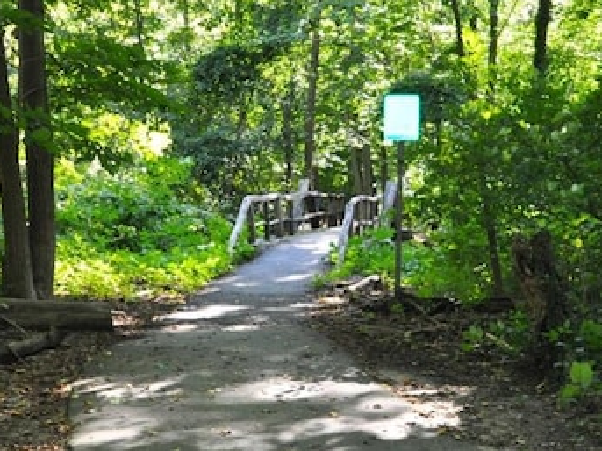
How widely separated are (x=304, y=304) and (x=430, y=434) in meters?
5.73

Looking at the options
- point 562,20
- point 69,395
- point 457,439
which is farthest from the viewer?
point 562,20

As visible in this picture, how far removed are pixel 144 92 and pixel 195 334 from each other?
100 inches

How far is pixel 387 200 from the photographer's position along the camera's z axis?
17.2 metres

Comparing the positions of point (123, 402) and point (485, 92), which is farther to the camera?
point (485, 92)

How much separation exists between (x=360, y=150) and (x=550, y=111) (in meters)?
24.6

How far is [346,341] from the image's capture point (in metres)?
8.39

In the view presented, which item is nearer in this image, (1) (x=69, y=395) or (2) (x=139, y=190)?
(1) (x=69, y=395)

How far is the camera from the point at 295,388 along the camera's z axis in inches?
256

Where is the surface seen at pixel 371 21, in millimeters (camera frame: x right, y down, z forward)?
(1623, -4704, 19268)

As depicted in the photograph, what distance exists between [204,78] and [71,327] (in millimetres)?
10304

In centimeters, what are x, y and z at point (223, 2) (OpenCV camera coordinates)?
(-218, -631, 2366)

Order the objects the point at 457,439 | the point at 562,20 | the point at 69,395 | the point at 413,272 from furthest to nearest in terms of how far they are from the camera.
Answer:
the point at 562,20
the point at 413,272
the point at 69,395
the point at 457,439

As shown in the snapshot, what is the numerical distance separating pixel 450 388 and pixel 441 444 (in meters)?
1.49

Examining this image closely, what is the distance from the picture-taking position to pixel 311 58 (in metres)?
24.3

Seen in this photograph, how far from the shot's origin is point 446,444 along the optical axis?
508 cm

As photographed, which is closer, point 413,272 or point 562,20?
point 413,272

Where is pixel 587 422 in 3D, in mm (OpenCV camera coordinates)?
(1839, 1261, 5409)

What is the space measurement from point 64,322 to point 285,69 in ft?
56.8

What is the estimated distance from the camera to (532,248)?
6.92 meters

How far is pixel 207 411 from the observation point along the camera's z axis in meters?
5.85

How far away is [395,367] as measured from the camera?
7.30 metres

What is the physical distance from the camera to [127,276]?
12.5 m
